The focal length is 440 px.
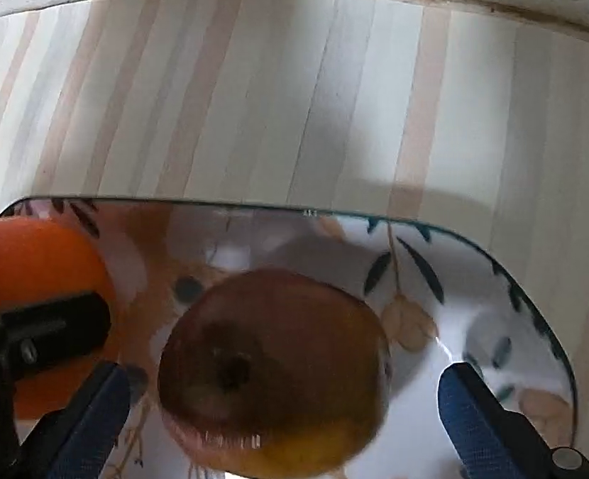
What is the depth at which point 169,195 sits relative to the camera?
18.2cm

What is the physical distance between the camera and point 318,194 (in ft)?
0.546

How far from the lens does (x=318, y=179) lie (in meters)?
0.167

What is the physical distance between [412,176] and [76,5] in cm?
21.6

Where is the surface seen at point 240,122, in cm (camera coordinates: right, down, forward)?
(-2.2, -4.9, 17.7)

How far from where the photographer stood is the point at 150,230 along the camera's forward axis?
15.8 centimetres

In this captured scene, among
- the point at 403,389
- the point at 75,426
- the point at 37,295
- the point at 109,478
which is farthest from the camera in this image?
the point at 109,478

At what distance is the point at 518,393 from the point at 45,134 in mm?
249

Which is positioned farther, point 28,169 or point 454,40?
point 28,169

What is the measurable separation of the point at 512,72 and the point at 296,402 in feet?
0.480

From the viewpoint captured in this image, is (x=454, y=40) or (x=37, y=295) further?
(x=454, y=40)

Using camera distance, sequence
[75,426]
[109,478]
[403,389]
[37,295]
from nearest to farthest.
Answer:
[75,426] → [37,295] → [403,389] → [109,478]

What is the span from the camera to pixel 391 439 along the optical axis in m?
0.143

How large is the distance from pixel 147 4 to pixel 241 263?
15.0 cm

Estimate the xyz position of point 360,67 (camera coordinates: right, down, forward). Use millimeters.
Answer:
(27, -69, 167)

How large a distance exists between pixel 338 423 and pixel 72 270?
0.094m

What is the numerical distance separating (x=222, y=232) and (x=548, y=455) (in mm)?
119

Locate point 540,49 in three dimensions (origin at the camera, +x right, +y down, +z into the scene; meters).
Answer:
(0.102, -0.079, 0.148)

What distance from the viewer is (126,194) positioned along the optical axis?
188 millimetres

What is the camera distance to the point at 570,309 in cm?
13.8

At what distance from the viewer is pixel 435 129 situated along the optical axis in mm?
157

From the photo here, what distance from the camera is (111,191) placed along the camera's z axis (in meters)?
0.191

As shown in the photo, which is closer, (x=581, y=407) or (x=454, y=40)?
(x=581, y=407)
